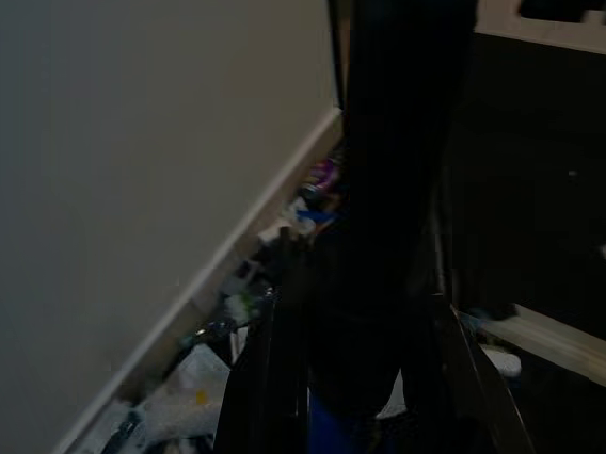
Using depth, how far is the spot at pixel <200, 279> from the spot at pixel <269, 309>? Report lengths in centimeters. 67.9
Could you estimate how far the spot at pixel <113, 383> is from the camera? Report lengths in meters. 0.659
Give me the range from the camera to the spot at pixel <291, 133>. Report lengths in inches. 32.6
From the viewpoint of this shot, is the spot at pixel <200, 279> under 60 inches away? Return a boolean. true
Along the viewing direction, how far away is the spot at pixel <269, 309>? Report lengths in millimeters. 84
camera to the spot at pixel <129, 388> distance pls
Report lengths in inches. 26.8
